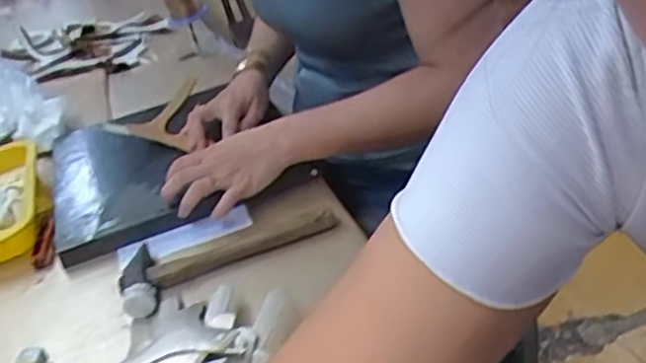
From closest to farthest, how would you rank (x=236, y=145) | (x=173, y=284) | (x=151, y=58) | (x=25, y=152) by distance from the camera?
(x=173, y=284), (x=236, y=145), (x=25, y=152), (x=151, y=58)

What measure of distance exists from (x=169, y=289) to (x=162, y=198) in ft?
0.40

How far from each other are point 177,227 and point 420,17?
33.9cm

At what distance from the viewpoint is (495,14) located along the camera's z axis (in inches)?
26.35

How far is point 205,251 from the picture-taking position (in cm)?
64.3

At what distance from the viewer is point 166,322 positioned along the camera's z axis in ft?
1.81

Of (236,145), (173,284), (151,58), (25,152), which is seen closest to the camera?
(173,284)

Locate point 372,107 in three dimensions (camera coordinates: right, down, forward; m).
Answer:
(0.052, -0.077, 0.674)

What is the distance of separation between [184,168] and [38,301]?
0.637ft

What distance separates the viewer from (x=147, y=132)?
845 millimetres

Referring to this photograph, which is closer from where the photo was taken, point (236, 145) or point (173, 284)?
point (173, 284)

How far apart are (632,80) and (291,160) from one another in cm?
50.5

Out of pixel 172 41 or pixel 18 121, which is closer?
pixel 18 121

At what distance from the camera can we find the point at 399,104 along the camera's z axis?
68.2cm

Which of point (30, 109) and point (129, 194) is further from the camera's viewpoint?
point (30, 109)

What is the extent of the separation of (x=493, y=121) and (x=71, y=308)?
514 millimetres

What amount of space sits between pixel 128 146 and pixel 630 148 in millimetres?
691

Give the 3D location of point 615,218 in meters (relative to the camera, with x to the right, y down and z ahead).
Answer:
(0.104, 0.013, 0.230)

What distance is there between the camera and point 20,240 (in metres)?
0.71

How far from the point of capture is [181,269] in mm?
624

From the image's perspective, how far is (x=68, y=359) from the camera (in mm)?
556

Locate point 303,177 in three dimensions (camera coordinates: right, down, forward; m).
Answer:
(-0.022, -0.005, 0.732)

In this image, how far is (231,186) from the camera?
2.238ft
